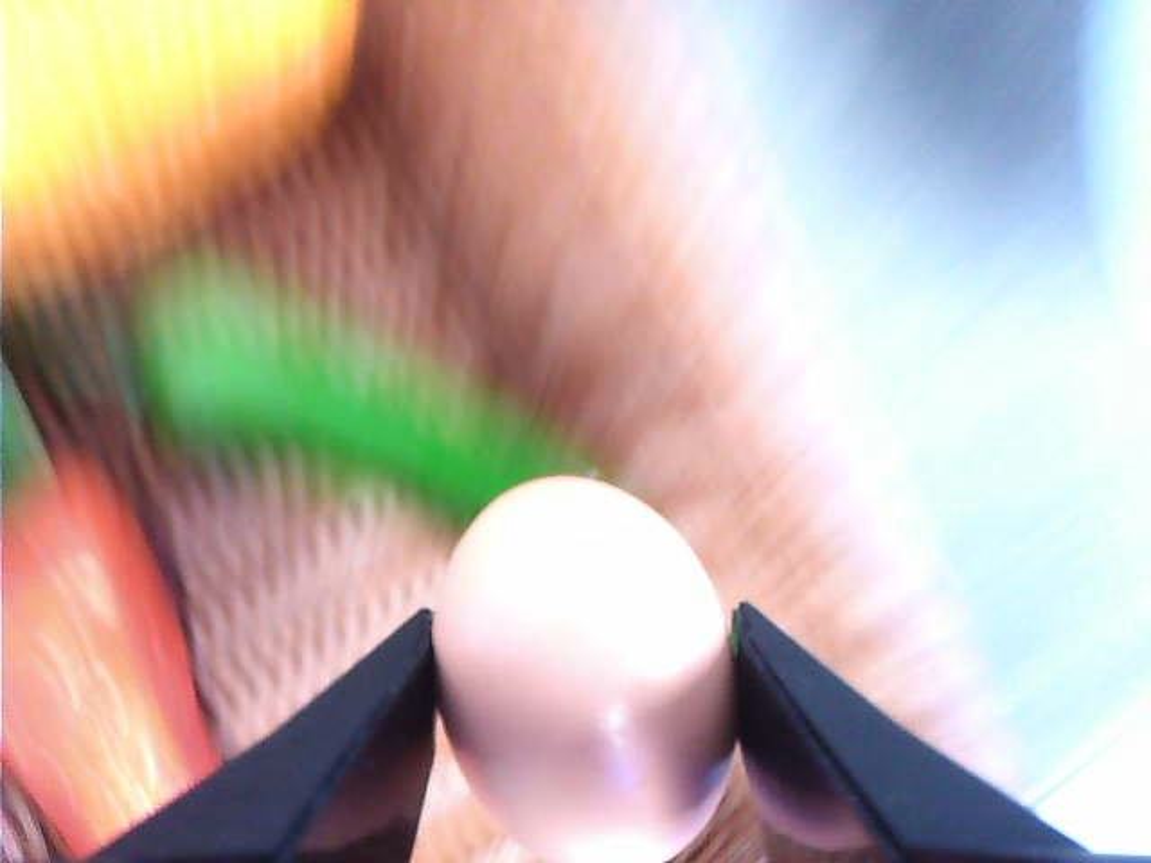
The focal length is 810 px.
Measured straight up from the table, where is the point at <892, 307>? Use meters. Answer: 0.000 m
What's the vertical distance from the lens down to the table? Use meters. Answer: 0.213 m
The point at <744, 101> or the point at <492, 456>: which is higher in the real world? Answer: the point at <492, 456>
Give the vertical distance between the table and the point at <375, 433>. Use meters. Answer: 0.038 m
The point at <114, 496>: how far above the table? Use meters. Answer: 0.026 m
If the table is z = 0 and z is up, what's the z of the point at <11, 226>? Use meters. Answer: 0.037 m
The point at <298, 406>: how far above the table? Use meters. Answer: 0.038 m
